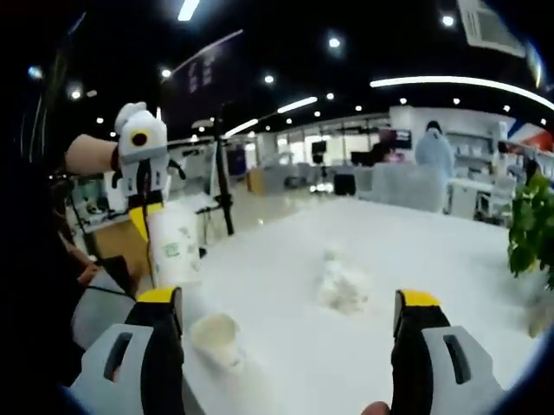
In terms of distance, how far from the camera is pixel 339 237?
26.23 inches

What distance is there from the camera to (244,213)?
3.780 meters

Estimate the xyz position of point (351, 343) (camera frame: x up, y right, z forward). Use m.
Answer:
(-0.230, 0.113, 0.242)

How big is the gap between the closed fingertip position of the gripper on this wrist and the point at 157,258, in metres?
0.152

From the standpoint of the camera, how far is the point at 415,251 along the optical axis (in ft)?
1.607

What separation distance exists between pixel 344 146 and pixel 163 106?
509.1cm

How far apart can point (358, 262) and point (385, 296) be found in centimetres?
16.3

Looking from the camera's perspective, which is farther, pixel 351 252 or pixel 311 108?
pixel 311 108

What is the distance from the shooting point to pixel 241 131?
17.633 feet

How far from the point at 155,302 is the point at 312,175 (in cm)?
525.0

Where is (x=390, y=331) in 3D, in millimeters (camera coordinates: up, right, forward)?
(-224, 193, 245)

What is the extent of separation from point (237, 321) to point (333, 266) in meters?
0.238

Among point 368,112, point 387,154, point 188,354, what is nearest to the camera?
point 188,354

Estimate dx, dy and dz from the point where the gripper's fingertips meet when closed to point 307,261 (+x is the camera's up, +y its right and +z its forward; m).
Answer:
(-0.096, 0.052, 0.404)

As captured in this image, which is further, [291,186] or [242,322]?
[291,186]

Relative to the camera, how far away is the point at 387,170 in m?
1.032

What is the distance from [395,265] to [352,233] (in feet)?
0.875

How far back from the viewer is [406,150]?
2.450 metres

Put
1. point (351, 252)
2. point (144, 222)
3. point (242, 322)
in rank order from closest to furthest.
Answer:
point (144, 222)
point (242, 322)
point (351, 252)

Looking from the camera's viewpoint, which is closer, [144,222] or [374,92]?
[144,222]

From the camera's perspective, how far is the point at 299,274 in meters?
0.470

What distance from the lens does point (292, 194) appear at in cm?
509.2

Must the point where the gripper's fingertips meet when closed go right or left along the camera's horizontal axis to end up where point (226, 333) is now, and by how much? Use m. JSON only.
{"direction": "left", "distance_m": 0.091}

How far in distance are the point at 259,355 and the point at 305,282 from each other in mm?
231

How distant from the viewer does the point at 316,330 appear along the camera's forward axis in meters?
0.285

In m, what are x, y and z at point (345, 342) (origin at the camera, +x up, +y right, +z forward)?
(-0.230, 0.103, 0.247)

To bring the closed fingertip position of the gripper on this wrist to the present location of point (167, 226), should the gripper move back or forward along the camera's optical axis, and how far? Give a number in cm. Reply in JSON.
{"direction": "forward", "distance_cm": 4.0}
